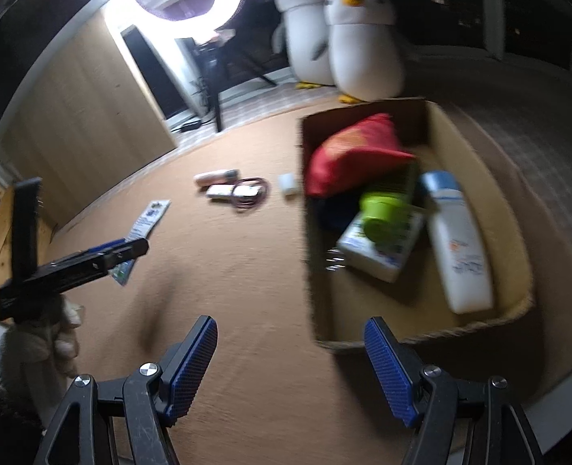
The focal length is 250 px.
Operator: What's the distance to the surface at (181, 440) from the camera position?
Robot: The surface at (181, 440) sits about 17.4 centimetres away.
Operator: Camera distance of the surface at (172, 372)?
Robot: I'd estimate 6.8 centimetres.
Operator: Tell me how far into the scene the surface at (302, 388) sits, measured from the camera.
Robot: Roughly 18.0 centimetres.
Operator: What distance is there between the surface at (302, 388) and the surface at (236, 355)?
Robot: Looks like 7.1 centimetres.
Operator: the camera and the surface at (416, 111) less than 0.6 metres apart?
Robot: yes
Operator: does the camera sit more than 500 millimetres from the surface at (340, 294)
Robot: no
